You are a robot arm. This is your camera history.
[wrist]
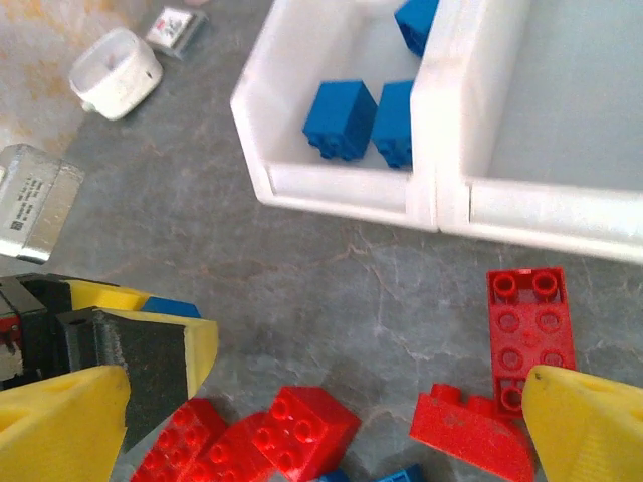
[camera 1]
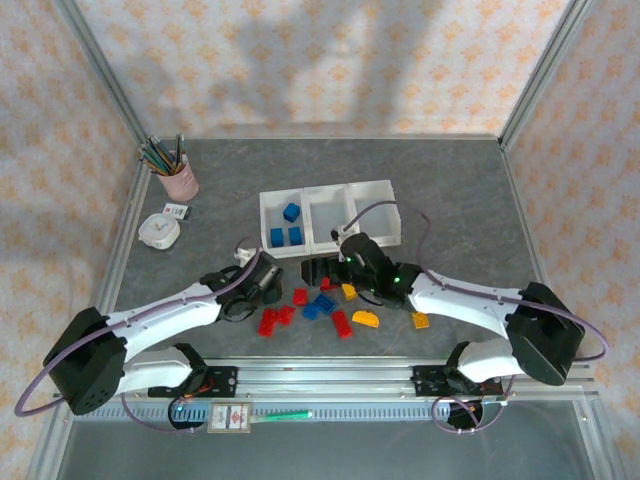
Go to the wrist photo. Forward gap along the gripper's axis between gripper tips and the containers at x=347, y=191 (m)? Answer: 0.136 m
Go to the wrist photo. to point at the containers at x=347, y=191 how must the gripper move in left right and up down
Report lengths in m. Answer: Right by 0.011 m; up by 0.001 m
